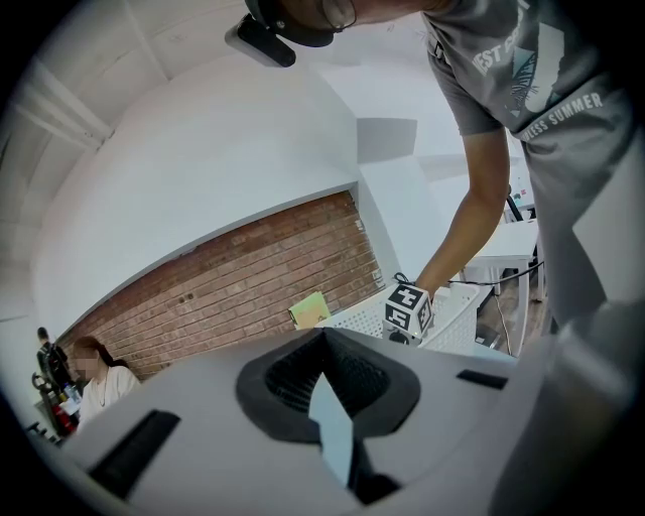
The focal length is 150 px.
<question>Can you tell me which is farther away, point [222, 201] or point [442, 207]?</question>
<answer>point [442, 207]</answer>
<question>Determine whether point [319, 243] is located at a distance greater than 1600 millimetres from the camera. (yes/no)</question>
<answer>no</answer>
<question>Q: distance between point [222, 201] and point [293, 303]? A rough figure will do. Say it as you would aloud.</question>
<answer>five hundred ninety-eight millimetres</answer>
